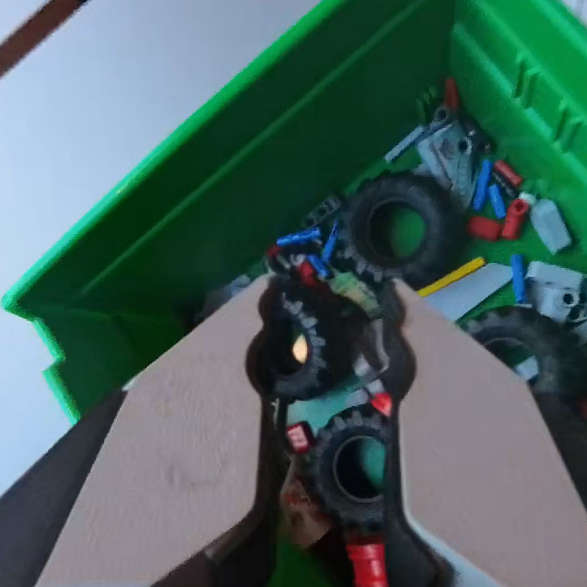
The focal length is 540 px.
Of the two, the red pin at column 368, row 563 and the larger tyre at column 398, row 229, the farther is the larger tyre.
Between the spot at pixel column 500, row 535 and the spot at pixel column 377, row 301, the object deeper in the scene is the spot at pixel column 377, row 301.
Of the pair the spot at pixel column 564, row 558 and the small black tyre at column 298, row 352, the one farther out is the small black tyre at column 298, row 352.
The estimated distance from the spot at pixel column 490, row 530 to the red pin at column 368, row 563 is 17.7 centimetres.
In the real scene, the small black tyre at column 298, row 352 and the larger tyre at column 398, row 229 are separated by 8.0 centimetres, point to point.
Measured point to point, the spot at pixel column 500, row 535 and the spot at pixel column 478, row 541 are 0.3 centimetres apart.
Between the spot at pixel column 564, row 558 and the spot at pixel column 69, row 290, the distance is 20.9 centimetres.
